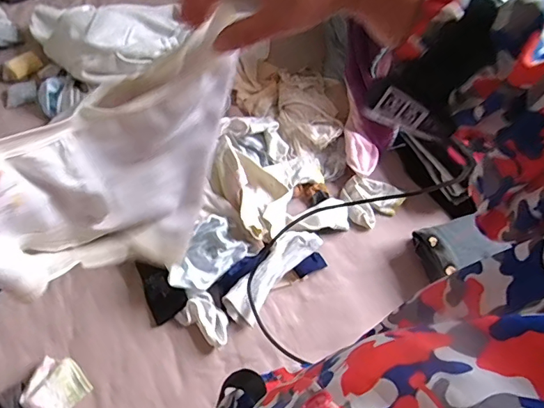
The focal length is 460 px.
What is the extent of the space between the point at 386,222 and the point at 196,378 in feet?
1.64

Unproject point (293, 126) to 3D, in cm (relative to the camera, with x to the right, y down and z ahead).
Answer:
(5.0, -18.1, 107.4)

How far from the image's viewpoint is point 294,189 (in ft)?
3.35

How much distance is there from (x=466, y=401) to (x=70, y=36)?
110.0 centimetres

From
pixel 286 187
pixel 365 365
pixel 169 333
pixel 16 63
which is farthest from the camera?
pixel 16 63

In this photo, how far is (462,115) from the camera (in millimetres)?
343

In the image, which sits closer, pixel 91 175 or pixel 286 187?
pixel 91 175

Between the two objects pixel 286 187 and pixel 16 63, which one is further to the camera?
pixel 16 63

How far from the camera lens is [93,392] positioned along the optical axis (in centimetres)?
80.2

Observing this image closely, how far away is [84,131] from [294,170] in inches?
28.25

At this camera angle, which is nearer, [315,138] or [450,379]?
[450,379]

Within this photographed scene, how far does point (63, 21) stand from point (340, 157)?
0.73 meters

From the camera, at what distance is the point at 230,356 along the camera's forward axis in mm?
833

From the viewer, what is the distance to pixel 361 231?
982 mm

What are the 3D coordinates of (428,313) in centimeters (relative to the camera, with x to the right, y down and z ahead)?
(12.9, 9.0, 38.1)

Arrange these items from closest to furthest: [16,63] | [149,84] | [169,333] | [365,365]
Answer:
[365,365], [149,84], [169,333], [16,63]

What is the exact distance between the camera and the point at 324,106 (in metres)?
1.08

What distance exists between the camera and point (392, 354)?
0.26 metres

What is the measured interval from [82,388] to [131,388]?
83mm

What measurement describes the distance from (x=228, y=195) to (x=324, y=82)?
46.3 cm

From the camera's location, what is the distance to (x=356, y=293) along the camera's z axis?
3.004ft

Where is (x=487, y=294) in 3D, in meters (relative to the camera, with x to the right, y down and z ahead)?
(0.154, 0.065, 0.331)

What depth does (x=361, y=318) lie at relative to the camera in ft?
2.91
